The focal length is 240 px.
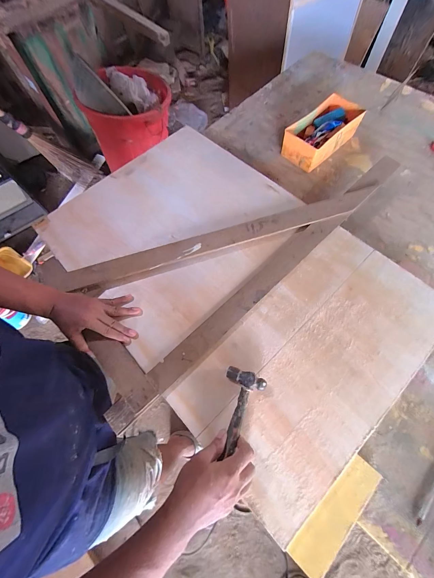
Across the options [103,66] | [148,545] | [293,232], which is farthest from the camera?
[103,66]

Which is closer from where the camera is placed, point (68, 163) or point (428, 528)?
point (428, 528)

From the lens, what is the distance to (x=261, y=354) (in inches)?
20.19

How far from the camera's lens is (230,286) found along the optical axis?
58.0 cm

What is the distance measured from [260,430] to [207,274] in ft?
1.137

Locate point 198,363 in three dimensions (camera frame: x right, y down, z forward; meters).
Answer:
(-0.039, 0.155, 0.509)

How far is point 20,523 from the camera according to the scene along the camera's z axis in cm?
21.7

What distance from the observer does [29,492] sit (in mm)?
235

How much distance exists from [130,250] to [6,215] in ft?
5.185

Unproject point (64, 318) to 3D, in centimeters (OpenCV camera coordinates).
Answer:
(-31.1, 6.0, 50.0)

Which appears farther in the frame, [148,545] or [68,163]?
[68,163]

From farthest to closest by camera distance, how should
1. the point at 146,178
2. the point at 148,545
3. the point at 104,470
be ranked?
the point at 146,178 → the point at 104,470 → the point at 148,545

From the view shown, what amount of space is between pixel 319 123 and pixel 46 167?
2076 millimetres

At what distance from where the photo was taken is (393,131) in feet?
2.678

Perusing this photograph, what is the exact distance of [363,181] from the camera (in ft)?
2.200

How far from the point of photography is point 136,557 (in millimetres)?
295

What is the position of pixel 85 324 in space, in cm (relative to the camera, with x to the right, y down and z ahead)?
(-27.1, 7.4, 50.4)

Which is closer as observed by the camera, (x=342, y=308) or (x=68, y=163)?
(x=342, y=308)

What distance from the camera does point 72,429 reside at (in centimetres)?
32.4

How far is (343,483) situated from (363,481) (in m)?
0.035

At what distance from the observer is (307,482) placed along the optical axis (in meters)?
0.426

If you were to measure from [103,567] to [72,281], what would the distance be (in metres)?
0.512

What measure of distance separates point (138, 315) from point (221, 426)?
0.294 metres
